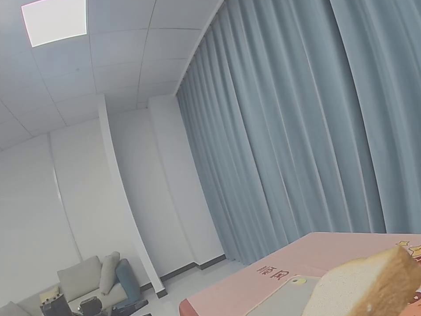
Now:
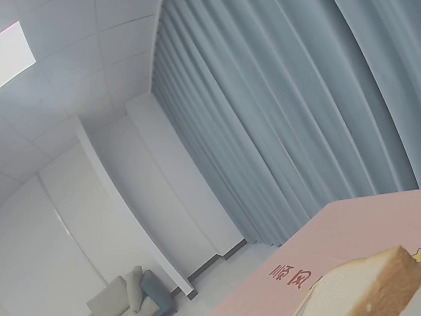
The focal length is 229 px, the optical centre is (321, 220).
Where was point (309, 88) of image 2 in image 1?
[316, 137]
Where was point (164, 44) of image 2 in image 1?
[202, 58]
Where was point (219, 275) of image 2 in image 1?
[191, 281]
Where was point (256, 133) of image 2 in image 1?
[262, 162]
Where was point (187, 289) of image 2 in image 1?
[158, 287]
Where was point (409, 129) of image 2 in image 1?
[387, 189]
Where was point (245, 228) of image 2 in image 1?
[227, 244]
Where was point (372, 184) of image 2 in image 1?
[350, 227]
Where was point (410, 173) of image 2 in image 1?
[382, 224]
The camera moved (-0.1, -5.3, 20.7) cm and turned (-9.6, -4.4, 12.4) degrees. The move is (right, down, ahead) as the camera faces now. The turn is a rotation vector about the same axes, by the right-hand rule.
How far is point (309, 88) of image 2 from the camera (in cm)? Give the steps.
Same point in image 1: (316, 137)
Lens distortion: too large to triangulate
Depth by eye ≈ 111.0 cm
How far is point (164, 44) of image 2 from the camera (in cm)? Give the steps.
Same point in image 1: (202, 58)
Lens distortion: too large to triangulate
Depth by eye ≈ 175.4 cm
